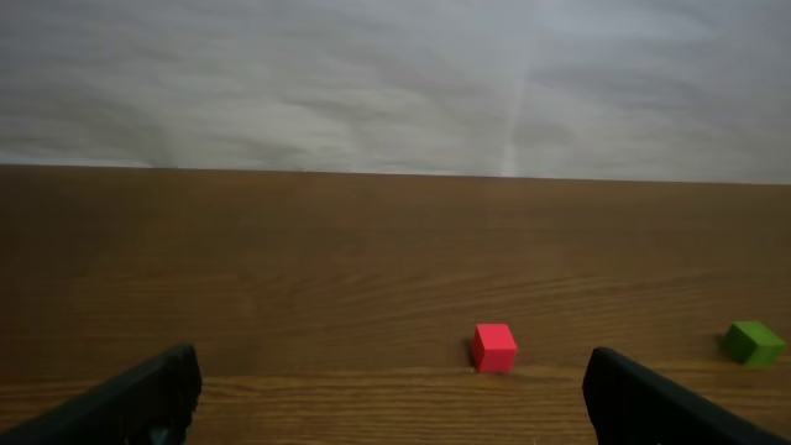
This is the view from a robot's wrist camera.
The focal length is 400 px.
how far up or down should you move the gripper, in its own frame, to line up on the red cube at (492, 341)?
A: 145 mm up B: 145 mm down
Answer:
B
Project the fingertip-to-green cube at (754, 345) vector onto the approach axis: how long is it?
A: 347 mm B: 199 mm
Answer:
B
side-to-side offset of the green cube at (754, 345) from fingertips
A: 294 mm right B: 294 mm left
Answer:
A
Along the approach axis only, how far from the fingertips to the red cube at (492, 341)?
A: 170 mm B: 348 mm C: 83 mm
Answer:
A
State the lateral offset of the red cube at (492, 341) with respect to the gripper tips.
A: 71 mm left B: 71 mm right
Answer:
B
